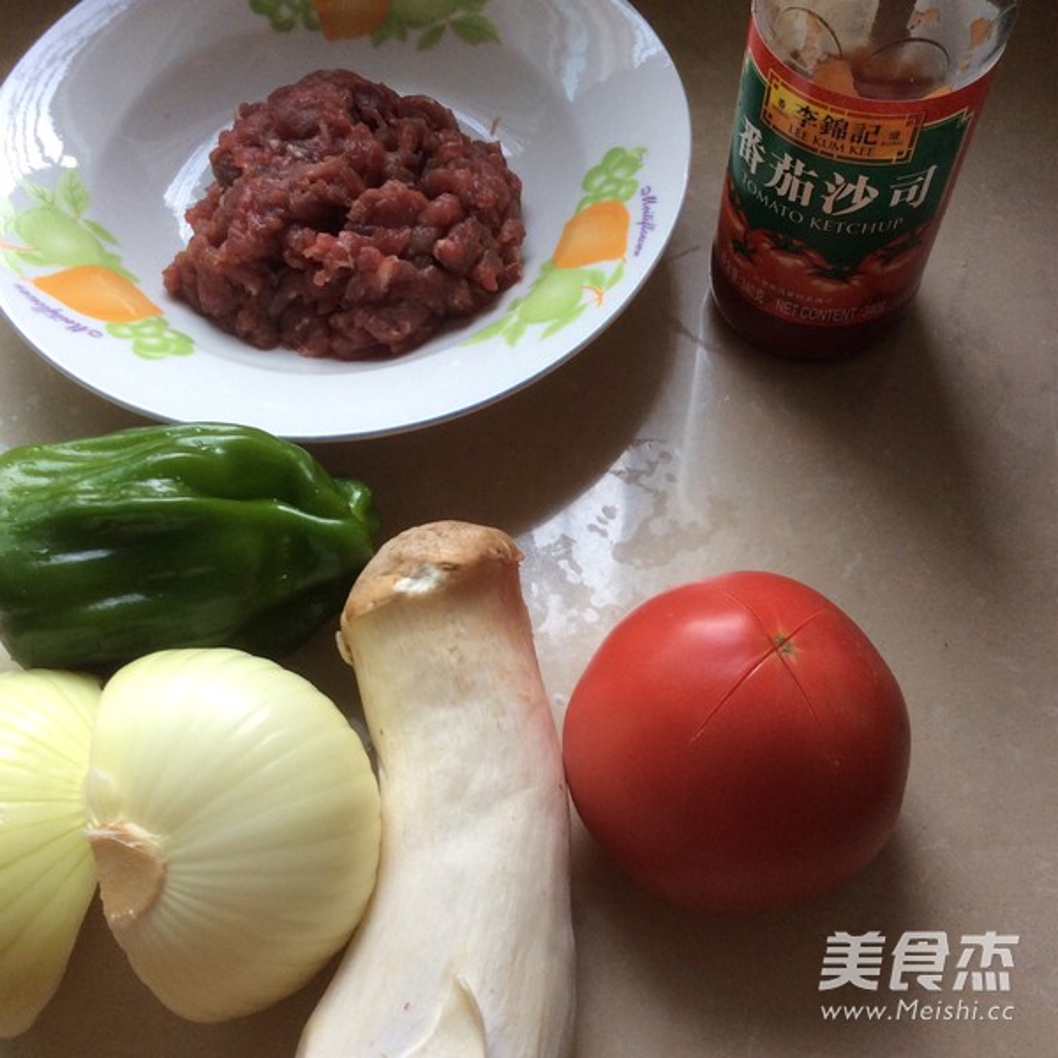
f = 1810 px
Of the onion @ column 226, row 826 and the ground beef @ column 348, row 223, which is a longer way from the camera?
The ground beef
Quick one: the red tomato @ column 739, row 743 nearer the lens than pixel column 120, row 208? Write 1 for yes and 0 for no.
1
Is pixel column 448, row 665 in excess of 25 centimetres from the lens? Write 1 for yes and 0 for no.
1
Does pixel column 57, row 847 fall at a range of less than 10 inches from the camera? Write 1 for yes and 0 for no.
0
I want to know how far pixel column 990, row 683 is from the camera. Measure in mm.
474 millimetres
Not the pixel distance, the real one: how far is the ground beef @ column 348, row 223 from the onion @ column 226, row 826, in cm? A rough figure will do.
19 centimetres
